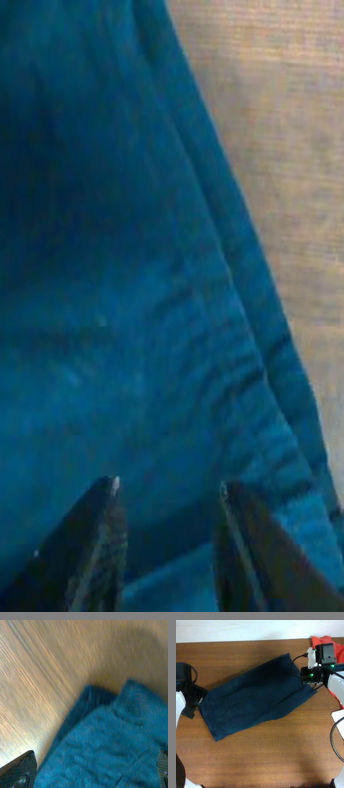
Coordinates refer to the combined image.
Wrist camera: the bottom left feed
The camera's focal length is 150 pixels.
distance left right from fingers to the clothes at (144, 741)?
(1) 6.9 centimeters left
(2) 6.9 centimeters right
(2)
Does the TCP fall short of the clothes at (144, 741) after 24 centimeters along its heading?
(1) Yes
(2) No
(2)
